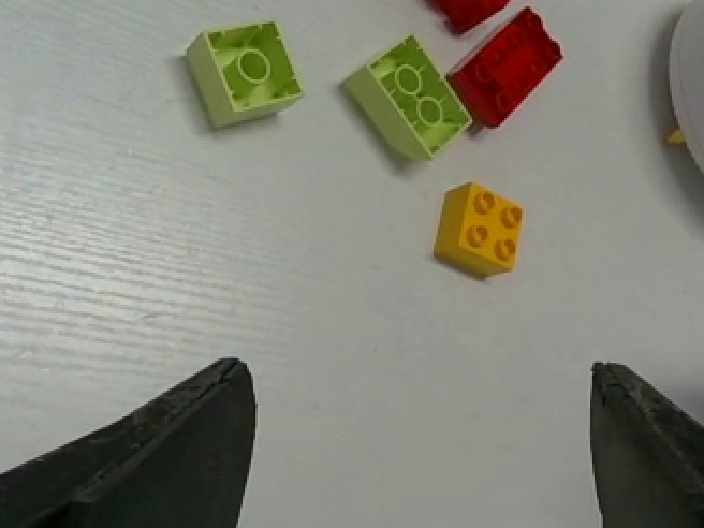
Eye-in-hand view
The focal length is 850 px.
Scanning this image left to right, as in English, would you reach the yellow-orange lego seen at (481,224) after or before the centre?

after

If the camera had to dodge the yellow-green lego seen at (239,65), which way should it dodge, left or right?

right

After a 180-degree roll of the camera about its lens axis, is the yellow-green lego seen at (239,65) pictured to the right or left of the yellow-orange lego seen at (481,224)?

right

